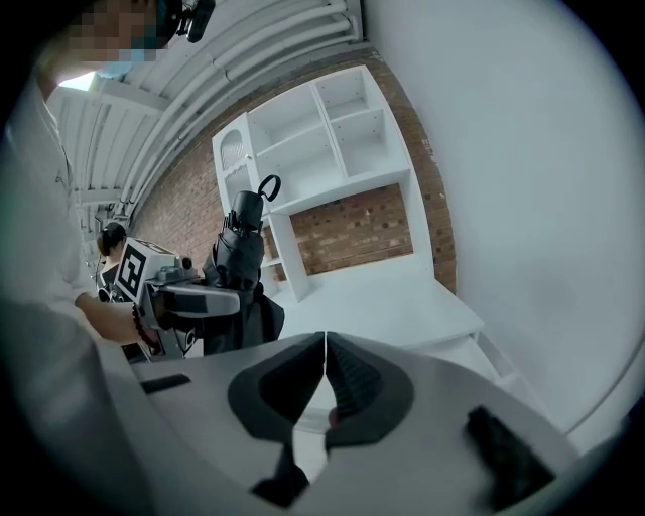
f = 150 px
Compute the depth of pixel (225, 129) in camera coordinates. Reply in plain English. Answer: 0.689 m from the camera.
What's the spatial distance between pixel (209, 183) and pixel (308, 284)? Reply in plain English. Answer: Straight line: 1.343 m.
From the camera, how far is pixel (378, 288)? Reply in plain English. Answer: Maybe 0.706 m.
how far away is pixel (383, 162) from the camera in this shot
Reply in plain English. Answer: 0.769 m from the camera.
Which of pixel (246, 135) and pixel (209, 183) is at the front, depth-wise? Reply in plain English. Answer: Pixel (246, 135), I think.
